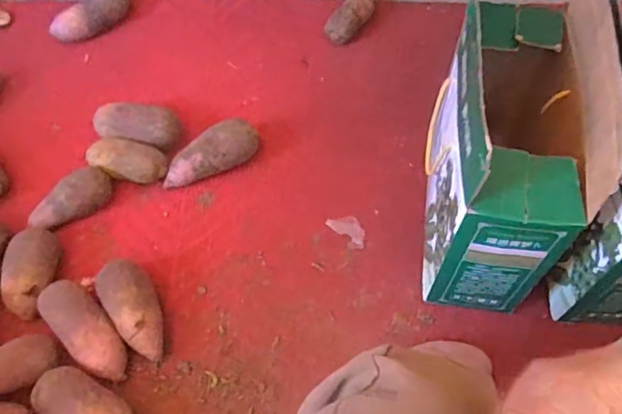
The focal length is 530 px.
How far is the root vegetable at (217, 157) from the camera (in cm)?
92.8
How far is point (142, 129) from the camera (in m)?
0.913
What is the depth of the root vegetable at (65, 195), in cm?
89.1
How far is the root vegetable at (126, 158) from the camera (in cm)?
91.8
